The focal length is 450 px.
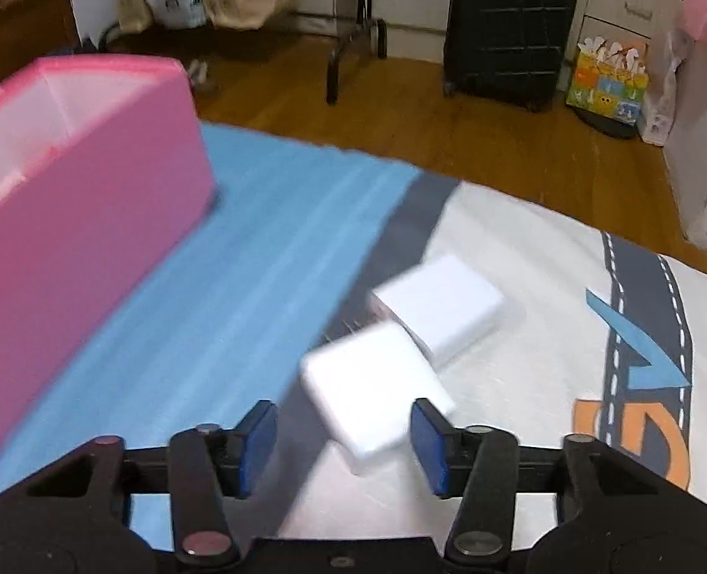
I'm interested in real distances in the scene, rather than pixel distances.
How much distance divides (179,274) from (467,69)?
1.248m

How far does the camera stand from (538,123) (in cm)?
125.2

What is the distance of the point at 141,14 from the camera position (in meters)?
1.292

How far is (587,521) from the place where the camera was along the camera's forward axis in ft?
0.188

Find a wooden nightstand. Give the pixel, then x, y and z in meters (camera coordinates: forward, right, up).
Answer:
(8, 28), at (0.768, -0.822, 0.651)

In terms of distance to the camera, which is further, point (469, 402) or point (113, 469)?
point (469, 402)

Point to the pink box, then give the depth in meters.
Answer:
(39,312), 0.199 meters

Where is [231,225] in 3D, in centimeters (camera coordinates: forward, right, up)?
(31.3, -8.4, 4.3)

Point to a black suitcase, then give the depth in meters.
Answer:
(511, 41), 1.144 meters

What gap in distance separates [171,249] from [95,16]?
5.355ft

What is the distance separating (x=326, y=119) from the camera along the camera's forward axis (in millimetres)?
1207

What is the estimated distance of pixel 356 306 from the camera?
0.891ft

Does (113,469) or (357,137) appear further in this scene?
(357,137)

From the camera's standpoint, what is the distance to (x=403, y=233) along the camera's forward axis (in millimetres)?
316

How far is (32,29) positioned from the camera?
836mm

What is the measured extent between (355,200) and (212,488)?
288 mm

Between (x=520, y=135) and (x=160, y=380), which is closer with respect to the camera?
(x=160, y=380)

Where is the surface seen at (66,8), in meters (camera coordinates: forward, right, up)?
(0.902, -0.749, 0.760)

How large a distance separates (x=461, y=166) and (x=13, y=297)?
1045 mm

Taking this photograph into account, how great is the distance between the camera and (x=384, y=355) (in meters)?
0.209
